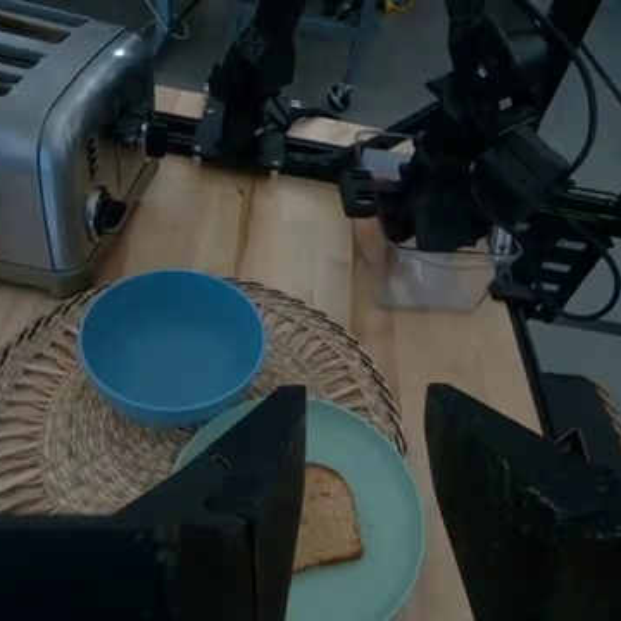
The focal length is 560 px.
Which of the blue bowl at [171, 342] and the toast slice has the smaller distance to the fingertips?
the toast slice
Tell me how much farther the gripper must advance to line up with the teal plate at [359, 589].
~22.2 cm
